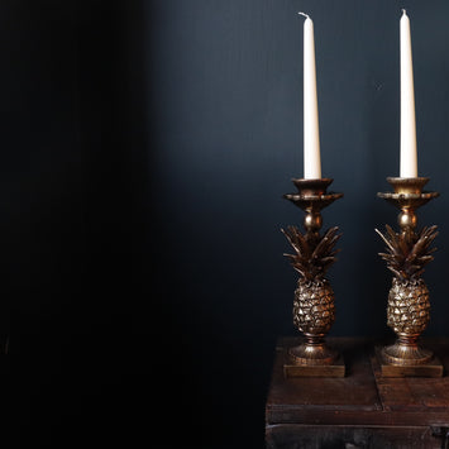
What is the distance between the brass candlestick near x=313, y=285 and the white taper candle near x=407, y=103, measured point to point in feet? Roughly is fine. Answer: 1
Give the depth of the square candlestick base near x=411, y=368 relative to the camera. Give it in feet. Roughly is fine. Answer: 4
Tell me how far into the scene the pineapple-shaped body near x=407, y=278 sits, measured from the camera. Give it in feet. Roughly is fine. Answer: 4
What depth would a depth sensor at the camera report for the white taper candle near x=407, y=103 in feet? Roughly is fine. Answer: 4
